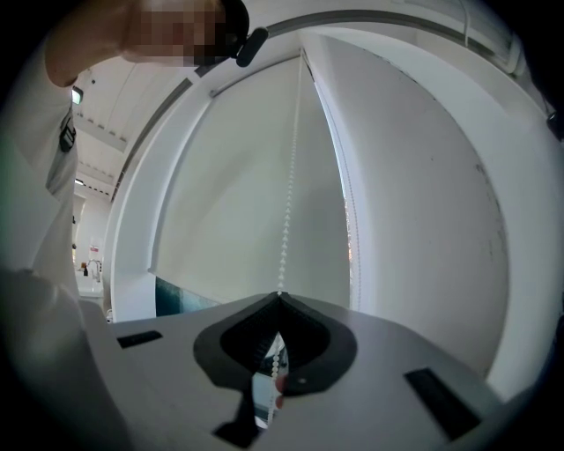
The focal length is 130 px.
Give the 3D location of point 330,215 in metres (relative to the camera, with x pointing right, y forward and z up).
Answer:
(0.089, 0.235, 0.021)

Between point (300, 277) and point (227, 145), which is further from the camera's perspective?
point (227, 145)

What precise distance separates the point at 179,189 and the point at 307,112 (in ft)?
1.790

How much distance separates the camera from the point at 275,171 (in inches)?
11.81

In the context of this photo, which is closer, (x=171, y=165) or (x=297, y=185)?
(x=297, y=185)

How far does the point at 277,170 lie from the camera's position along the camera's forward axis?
0.299 meters

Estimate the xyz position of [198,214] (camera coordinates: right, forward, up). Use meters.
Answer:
(-0.252, 0.364, 0.037)

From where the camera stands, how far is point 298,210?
253 millimetres

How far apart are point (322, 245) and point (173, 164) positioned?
794 mm

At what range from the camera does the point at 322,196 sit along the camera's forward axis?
0.248 meters

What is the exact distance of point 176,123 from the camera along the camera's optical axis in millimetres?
531

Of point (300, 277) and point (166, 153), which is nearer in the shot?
point (300, 277)

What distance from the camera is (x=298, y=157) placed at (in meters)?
0.288

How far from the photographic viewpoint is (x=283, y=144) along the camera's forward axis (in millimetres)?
313

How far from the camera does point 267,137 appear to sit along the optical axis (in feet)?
1.119

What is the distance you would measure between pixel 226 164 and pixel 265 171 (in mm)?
156

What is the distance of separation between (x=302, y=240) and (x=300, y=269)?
2.04 inches
